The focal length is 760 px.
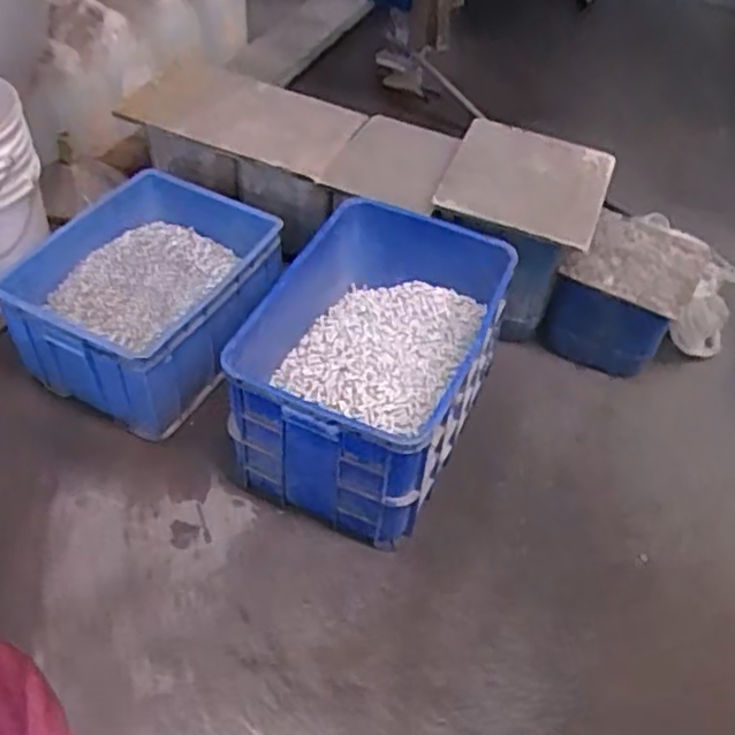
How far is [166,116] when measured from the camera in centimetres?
184.1

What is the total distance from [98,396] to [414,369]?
691 mm

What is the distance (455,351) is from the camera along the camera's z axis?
1.59 m

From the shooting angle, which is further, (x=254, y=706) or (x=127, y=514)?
(x=127, y=514)

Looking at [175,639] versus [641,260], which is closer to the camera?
[175,639]

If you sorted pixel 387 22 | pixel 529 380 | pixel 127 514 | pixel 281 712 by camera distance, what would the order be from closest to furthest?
1. pixel 281 712
2. pixel 127 514
3. pixel 529 380
4. pixel 387 22

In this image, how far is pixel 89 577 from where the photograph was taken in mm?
1491

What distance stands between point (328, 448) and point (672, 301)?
0.90 m

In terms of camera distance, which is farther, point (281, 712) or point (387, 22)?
point (387, 22)

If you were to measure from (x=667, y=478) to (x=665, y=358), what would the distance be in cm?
38.9

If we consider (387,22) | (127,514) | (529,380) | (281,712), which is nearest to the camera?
(281,712)

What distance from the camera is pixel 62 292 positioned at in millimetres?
1708

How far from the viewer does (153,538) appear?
5.064 feet

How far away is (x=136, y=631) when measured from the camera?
143.5 cm

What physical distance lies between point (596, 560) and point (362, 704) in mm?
574

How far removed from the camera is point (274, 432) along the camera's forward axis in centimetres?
141.6

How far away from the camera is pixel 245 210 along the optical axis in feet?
5.77

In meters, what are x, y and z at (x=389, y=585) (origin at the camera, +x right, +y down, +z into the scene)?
(0.044, 0.430, 1.502)

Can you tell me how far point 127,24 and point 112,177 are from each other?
399mm

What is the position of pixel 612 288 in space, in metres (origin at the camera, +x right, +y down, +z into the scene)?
(0.576, -0.186, 1.795)

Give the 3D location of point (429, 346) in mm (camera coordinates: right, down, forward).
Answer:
(131, -45, 1621)

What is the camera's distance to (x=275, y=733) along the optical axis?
1325 mm

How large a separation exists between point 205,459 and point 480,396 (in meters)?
0.63
